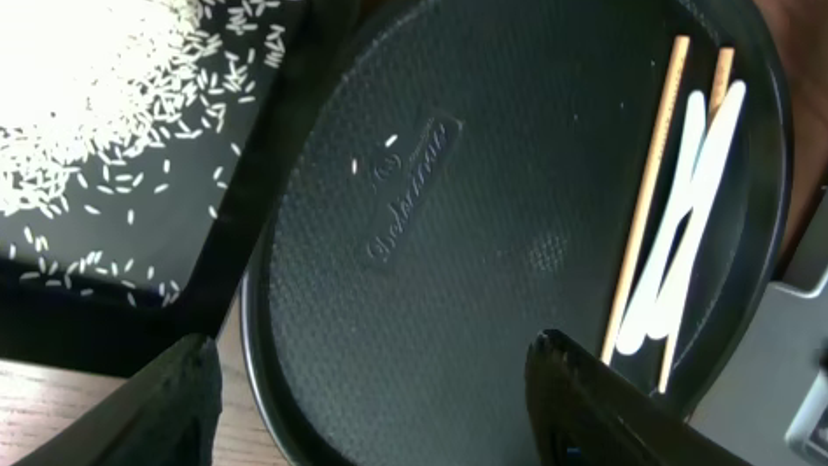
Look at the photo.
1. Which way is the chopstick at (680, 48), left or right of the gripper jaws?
right
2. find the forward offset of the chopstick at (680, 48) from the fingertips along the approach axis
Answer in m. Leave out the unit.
0.255
